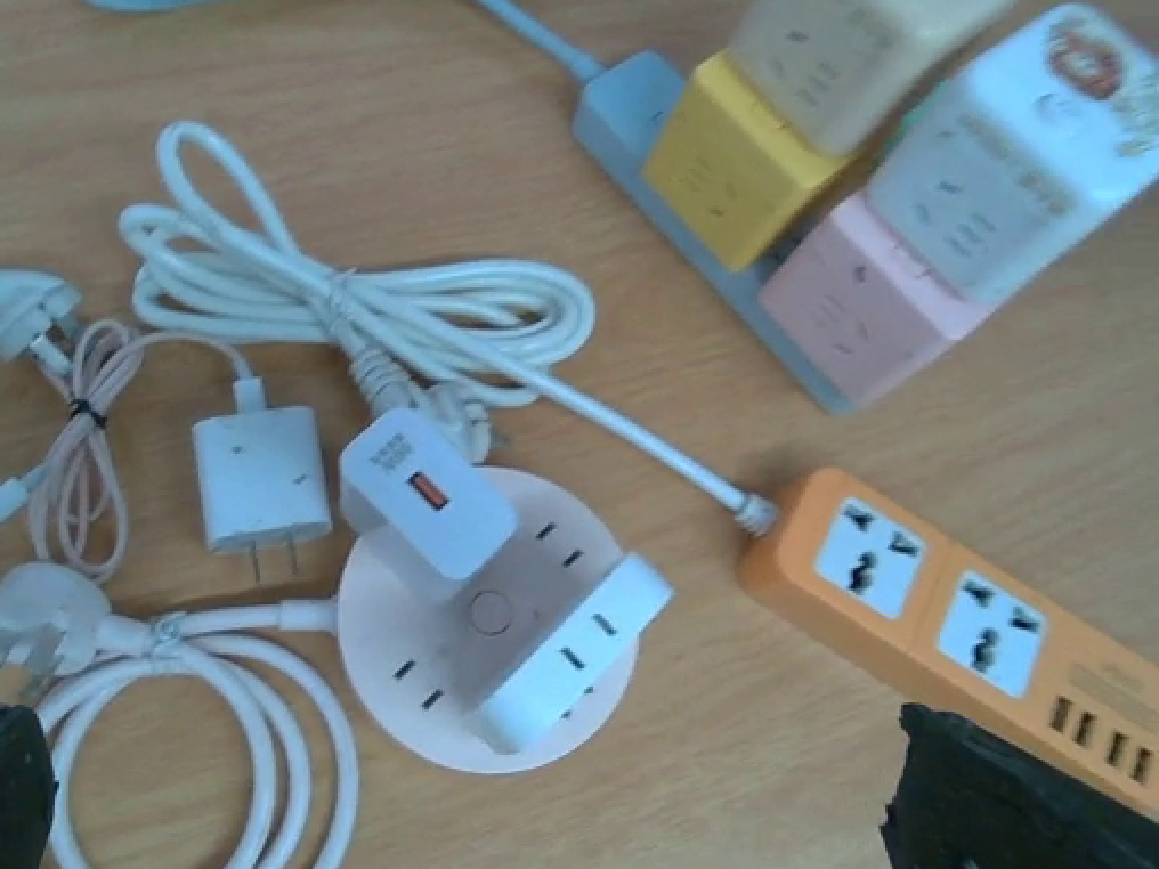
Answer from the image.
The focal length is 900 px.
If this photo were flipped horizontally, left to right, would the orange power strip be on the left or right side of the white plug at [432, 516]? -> left
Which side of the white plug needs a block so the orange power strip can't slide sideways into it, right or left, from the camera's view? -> right
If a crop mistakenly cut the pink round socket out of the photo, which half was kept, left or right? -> right
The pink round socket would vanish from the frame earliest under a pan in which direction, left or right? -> right
